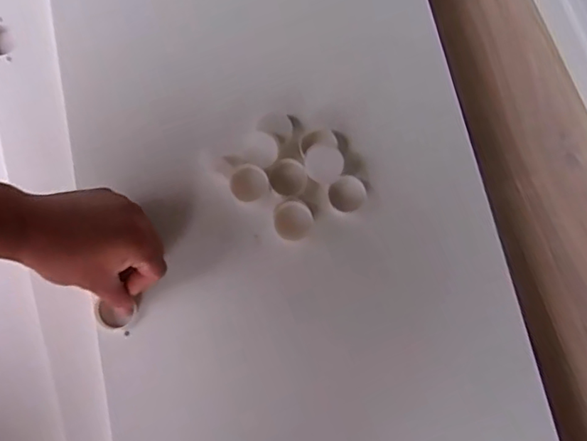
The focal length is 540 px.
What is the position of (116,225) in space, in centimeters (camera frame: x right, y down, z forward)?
(-14.5, 0.4, 44.7)

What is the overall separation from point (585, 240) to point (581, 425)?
200mm

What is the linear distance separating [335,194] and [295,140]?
66 mm

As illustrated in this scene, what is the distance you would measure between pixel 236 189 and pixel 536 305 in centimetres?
35.2

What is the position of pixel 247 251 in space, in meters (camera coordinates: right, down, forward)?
(-0.044, 0.030, 0.523)

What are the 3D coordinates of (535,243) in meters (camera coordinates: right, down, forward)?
(0.265, 0.025, 0.596)

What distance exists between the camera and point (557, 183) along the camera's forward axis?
0.617m

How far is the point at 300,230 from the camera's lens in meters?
0.501

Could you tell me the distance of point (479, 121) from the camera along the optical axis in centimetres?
62.7

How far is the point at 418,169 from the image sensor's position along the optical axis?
61.2cm

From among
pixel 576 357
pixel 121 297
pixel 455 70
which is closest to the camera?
pixel 121 297

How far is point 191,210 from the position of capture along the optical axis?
51.8 centimetres

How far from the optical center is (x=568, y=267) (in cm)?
60.5

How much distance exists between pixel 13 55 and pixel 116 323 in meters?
0.319

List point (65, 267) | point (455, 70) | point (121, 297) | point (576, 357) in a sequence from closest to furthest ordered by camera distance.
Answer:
point (65, 267) < point (121, 297) < point (576, 357) < point (455, 70)

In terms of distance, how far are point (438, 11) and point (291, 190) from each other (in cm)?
30.6

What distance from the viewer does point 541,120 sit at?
0.630m

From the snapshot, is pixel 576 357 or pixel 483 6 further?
pixel 483 6

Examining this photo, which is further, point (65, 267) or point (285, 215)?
point (285, 215)

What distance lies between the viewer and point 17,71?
0.602 m

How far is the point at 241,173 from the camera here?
51.0cm

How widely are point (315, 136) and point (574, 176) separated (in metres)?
0.308

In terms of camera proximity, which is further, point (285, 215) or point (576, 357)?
point (576, 357)
